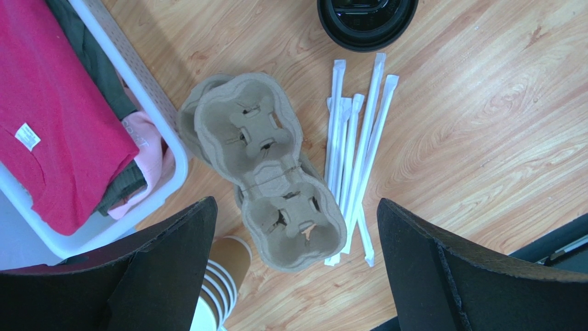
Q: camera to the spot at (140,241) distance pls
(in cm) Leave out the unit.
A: 8.9
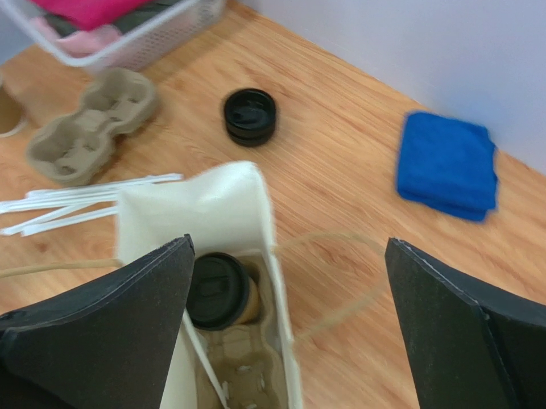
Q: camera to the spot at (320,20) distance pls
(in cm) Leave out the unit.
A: 66.7
